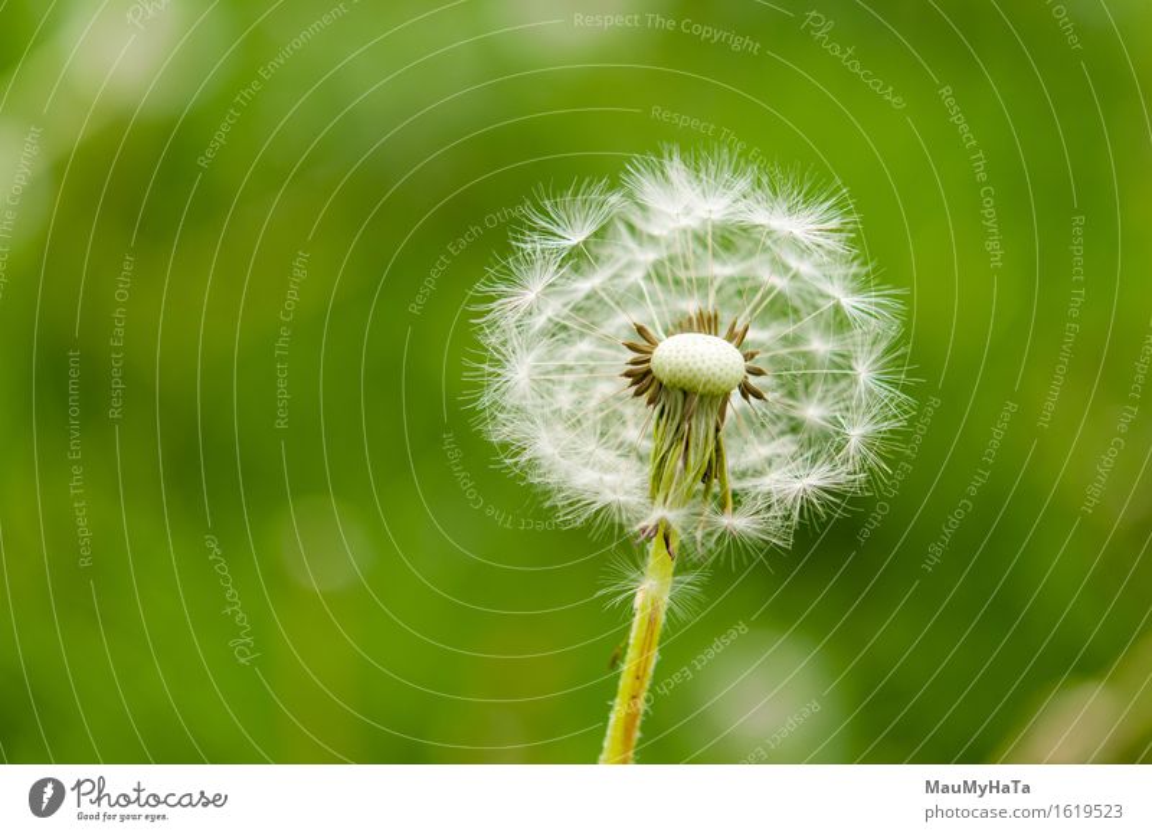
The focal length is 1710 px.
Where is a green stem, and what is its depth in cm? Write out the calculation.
Location: (641, 650)
Edges: (615, 762), (667, 523)
Apparent size = √((667 − 615)² + (762 − 523)²) = 245 px
True size ≈ 2.3 cm
Distance from the camera = focal length × true size ÷ apparent size = 1710 × 2.3 ÷ 245 = 16.1 cm
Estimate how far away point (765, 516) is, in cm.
19.0
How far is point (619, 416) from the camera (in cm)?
19.0
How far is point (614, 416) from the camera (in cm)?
19.1
